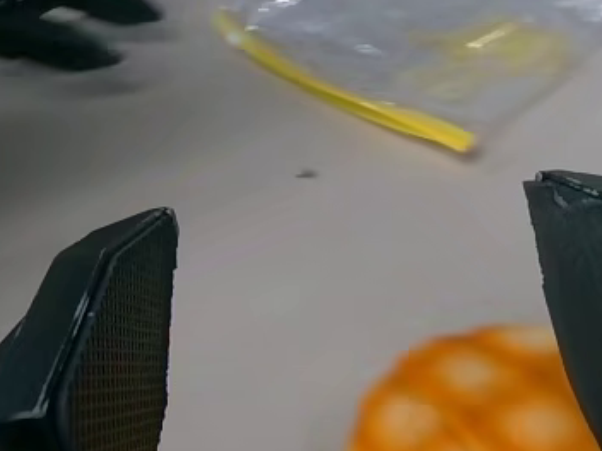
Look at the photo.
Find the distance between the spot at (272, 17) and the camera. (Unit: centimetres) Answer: 39.7 centimetres.
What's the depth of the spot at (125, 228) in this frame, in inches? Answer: 3.4 inches.
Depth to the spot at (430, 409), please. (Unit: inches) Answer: 6.7 inches.
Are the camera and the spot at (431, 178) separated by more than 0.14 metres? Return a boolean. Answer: True
